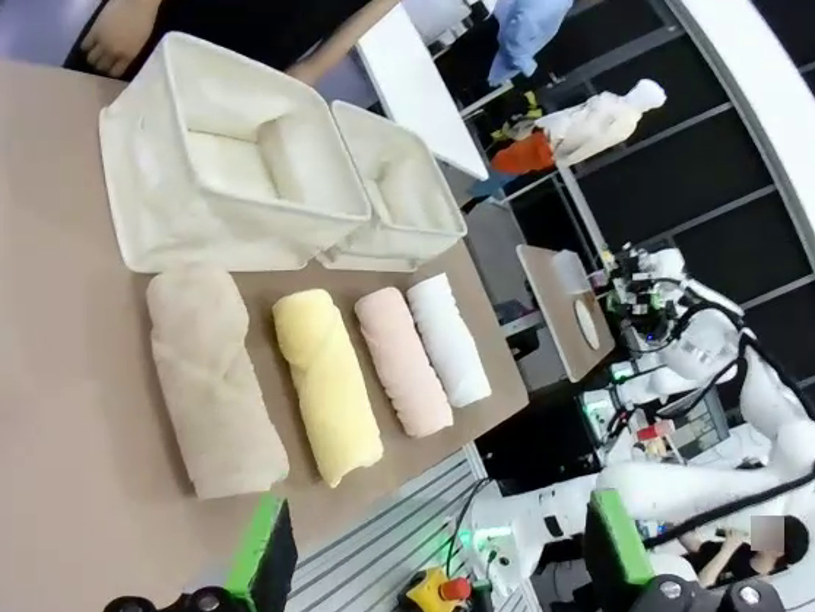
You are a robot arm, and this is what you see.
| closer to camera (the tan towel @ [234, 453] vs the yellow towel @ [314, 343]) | The tan towel. |
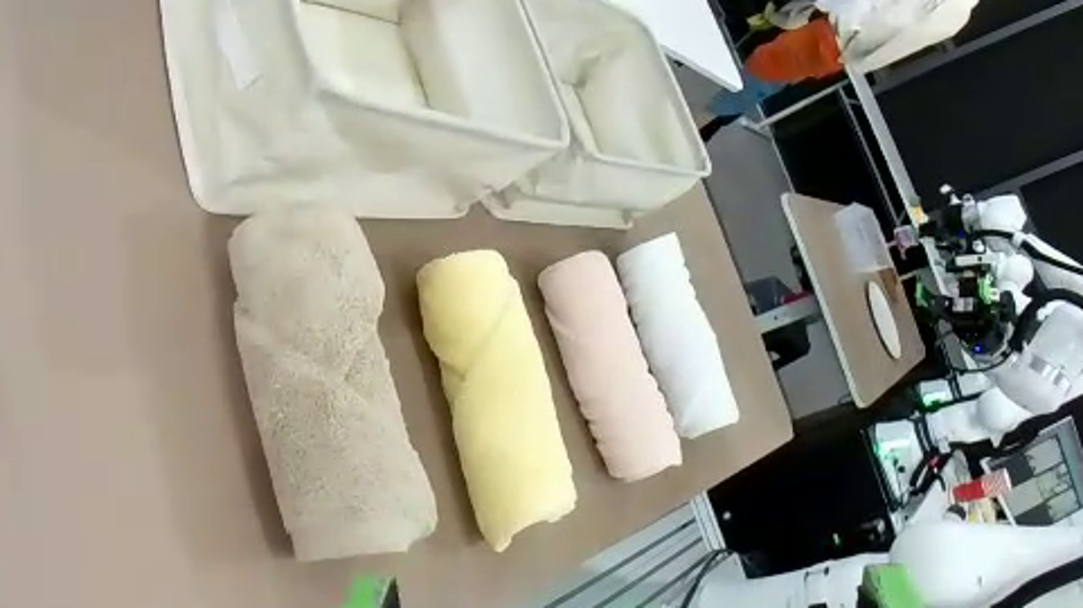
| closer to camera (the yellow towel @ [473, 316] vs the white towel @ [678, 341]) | The yellow towel. |
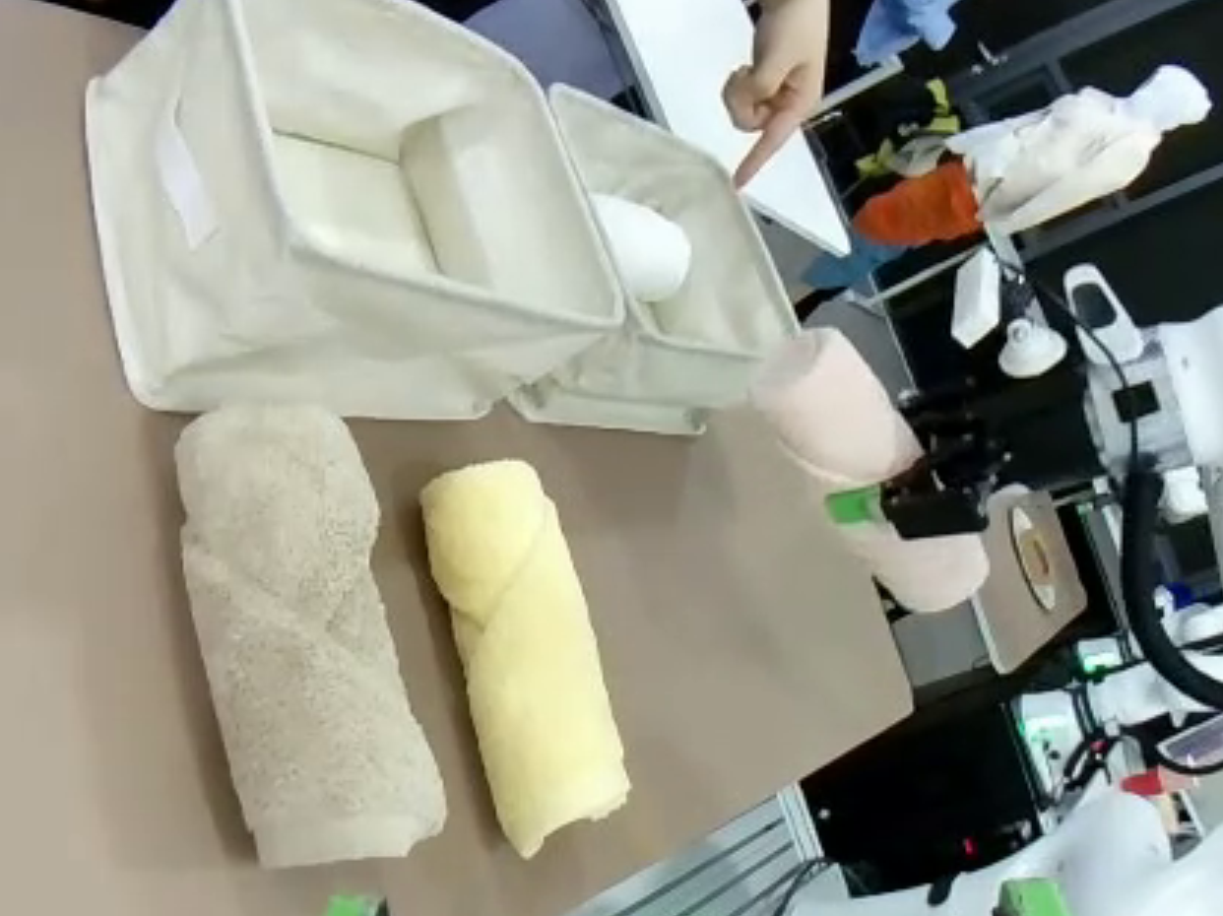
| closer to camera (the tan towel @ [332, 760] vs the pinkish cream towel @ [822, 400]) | The tan towel. |
